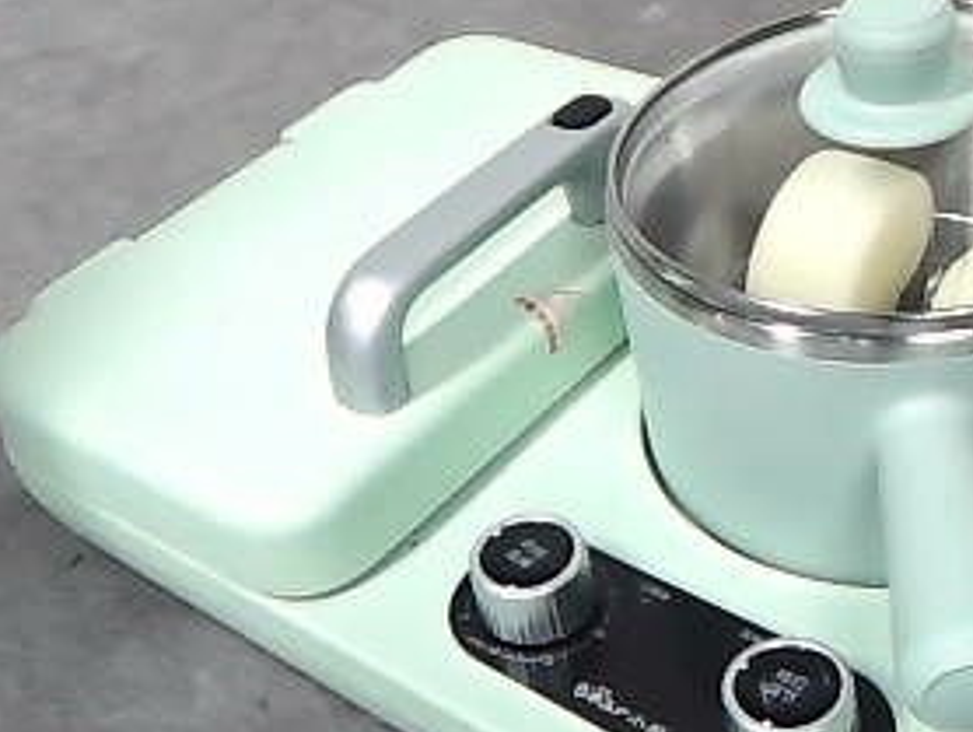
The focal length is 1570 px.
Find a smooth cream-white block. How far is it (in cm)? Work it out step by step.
Location: (845, 229)
Edges: (765, 216), (926, 252)
Size in the image = √((926 − 765)² + (252 − 216)²) = 165 px
True size ≈ 4.8 cm
Distance = focal length × true size ÷ size in the image = 1570 × 4.8 ÷ 165 = 45.7 cm
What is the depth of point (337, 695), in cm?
50.3
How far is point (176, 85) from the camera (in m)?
0.83
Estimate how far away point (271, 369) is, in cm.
48.6
